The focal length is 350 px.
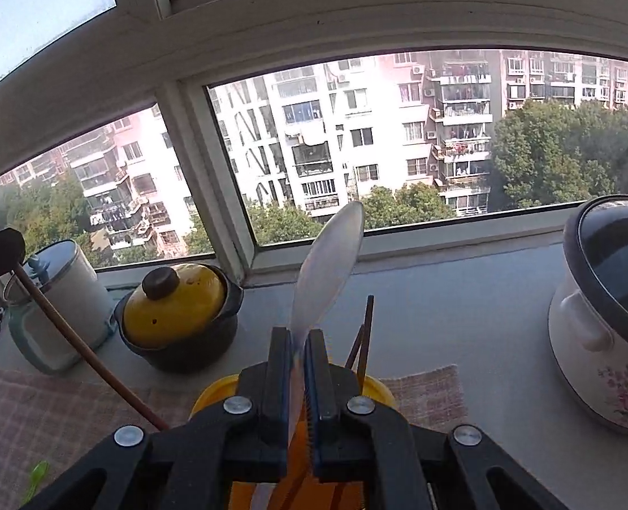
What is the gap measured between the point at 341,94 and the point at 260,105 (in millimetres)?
112

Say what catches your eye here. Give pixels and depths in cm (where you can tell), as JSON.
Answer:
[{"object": "translucent spoon", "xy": [327, 259]}, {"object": "yellow-lidded pot", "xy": [180, 299], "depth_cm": 40.4}]

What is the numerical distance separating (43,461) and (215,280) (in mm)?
377

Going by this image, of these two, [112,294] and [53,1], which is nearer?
[53,1]

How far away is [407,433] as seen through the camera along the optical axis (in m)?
0.070

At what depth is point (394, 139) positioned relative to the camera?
475 mm

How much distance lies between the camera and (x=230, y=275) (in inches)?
21.48

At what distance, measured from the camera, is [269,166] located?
503 millimetres

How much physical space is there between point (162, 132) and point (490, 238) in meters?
0.544

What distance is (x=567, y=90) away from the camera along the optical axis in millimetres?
400

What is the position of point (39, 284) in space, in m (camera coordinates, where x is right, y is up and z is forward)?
(-0.409, -0.047, 0.403)

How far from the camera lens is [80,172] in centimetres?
50.4

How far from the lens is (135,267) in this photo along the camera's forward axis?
0.622m

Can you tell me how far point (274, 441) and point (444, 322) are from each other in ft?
1.314

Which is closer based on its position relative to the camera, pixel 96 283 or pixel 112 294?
pixel 96 283

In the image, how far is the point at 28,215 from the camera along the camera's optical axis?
22.12 inches

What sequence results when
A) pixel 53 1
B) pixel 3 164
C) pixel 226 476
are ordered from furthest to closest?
pixel 3 164, pixel 53 1, pixel 226 476

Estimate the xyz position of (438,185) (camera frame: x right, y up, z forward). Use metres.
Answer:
(0.198, 0.108, 0.517)
